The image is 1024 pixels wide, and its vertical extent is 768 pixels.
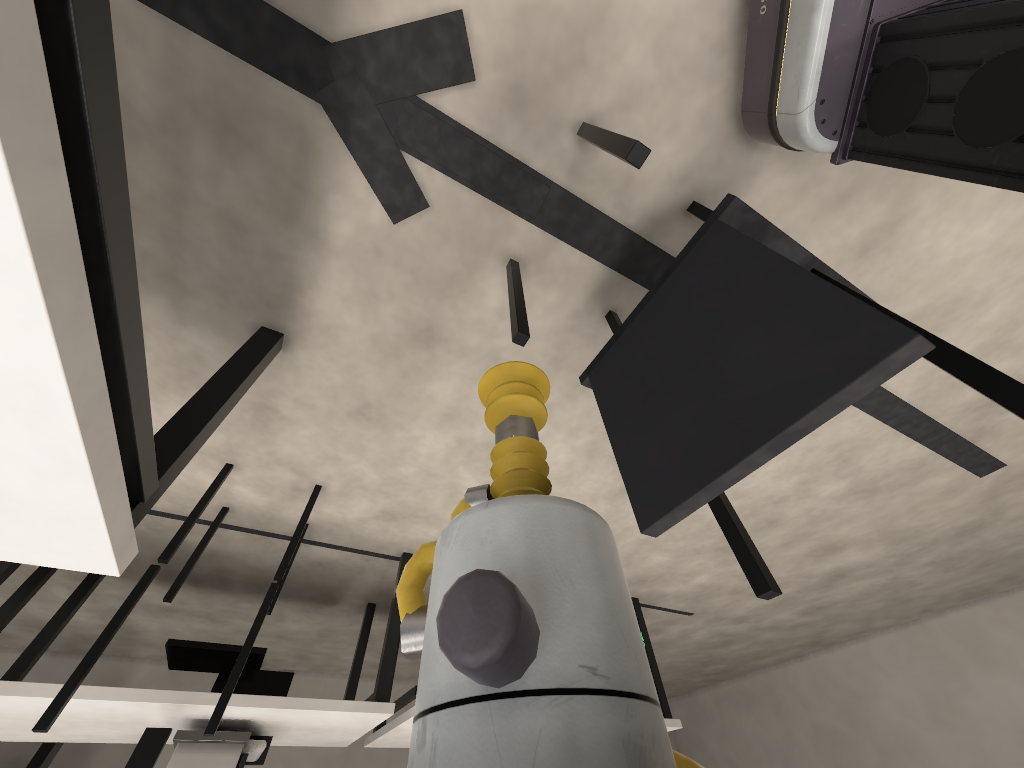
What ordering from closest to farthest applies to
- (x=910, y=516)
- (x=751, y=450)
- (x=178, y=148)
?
1. (x=751, y=450)
2. (x=178, y=148)
3. (x=910, y=516)

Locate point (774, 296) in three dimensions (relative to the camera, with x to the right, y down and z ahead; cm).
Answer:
(32.3, -10.8, 44.4)

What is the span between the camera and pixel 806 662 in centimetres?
399.6

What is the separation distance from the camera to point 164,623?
2.732m

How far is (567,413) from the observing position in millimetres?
1519

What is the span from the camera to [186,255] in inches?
41.42

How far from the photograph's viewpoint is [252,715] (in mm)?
1532

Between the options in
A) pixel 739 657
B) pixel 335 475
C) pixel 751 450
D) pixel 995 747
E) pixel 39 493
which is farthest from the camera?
pixel 739 657

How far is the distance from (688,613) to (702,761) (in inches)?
130.60

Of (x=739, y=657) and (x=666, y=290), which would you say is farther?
(x=739, y=657)

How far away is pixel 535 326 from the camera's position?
1249 millimetres

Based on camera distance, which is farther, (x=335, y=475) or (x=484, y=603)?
(x=335, y=475)

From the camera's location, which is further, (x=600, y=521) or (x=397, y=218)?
(x=397, y=218)

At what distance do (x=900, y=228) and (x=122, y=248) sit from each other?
179.1cm

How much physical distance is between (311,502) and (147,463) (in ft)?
3.633

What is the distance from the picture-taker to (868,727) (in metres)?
3.437

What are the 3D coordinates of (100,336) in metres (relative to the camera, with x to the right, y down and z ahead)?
(-0.554, -0.064, 0.487)

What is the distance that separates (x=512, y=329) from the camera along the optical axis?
80.6 cm

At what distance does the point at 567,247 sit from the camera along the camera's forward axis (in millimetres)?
1083

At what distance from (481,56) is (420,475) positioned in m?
1.542

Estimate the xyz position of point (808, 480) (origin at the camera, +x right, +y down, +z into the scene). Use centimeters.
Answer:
(155.8, 50.7, 190.1)

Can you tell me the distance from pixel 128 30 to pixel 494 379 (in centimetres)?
126.6

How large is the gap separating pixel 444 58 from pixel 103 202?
2.389 ft
